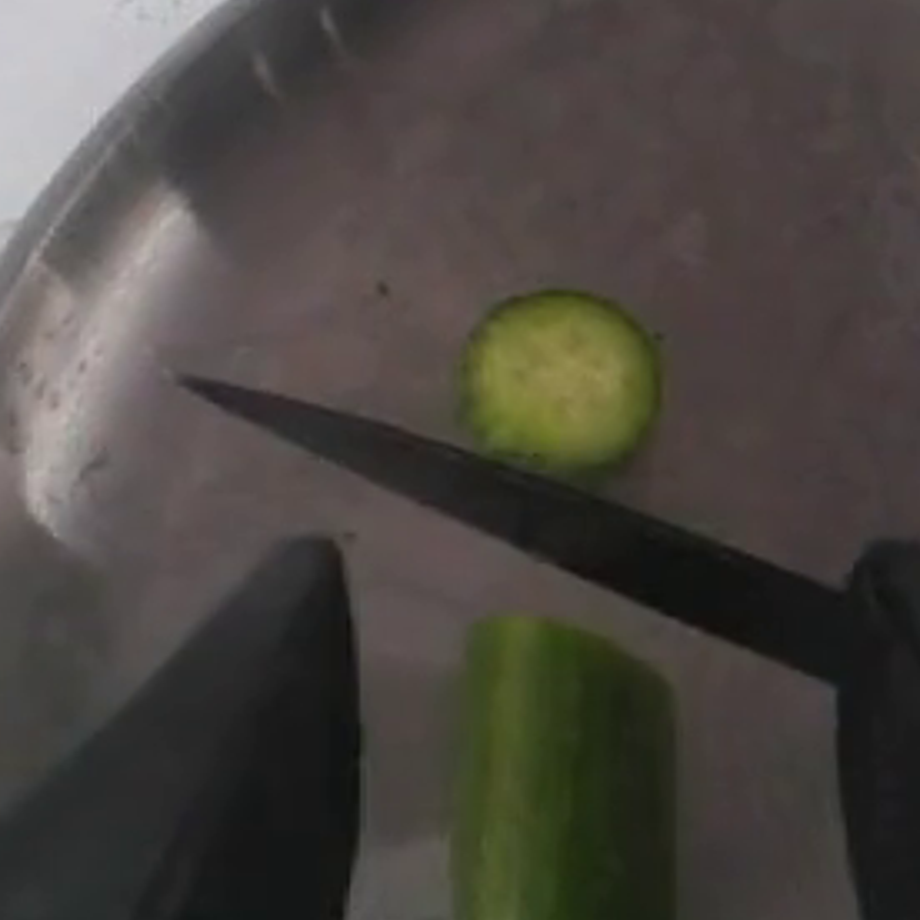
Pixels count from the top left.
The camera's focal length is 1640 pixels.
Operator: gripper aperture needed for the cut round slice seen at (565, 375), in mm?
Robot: Something like 25 mm.
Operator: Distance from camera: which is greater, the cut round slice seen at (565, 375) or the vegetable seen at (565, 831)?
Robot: The more distant is the cut round slice.
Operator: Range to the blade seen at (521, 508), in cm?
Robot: Approximately 20.6 cm.
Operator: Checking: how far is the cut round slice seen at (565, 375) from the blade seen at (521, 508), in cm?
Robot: 2.0 cm or so.
